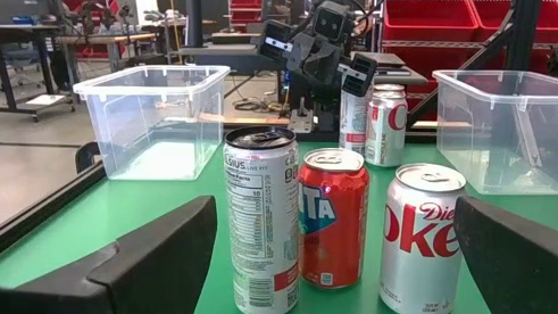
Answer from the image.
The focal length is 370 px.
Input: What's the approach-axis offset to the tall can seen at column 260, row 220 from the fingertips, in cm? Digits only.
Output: 14.1
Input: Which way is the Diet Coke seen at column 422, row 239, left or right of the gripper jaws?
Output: right
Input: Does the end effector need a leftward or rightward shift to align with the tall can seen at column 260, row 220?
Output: left
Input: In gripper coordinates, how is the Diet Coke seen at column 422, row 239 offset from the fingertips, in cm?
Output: 7.9 right; 10.5 down; 14.1 forward
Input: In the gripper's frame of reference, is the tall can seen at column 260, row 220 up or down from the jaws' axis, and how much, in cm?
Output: 8.8 down
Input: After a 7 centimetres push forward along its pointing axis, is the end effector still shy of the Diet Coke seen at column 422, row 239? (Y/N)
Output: Y
